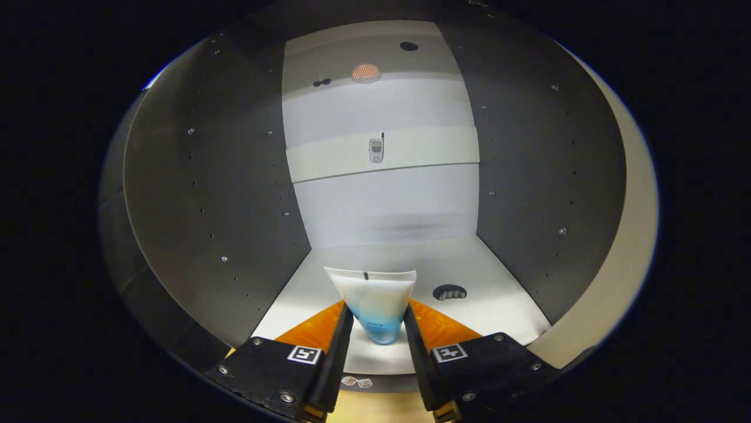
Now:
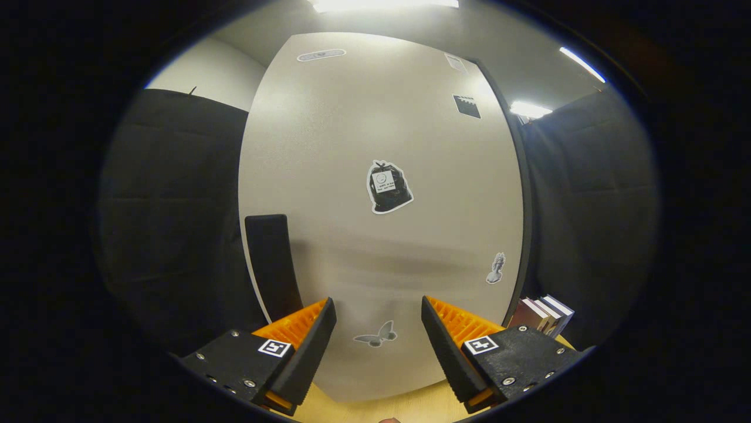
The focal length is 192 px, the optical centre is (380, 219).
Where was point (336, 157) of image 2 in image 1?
out of view
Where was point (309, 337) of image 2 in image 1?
on the gripper
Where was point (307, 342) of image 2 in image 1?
on the gripper
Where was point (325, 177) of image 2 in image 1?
out of view
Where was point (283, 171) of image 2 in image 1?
out of view
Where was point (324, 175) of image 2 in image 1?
out of view
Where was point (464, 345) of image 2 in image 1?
on the gripper
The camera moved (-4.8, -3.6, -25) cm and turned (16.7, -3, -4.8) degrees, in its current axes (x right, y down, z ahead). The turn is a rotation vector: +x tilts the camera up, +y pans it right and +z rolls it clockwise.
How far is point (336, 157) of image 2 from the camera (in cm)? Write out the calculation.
Match in image 1: out of view, so can't triangulate
Estimated depth: about 14.8 cm
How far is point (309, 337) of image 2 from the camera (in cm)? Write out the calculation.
Match in image 1: it moves with the camera, so can't triangulate
Estimated depth: about 8.3 cm
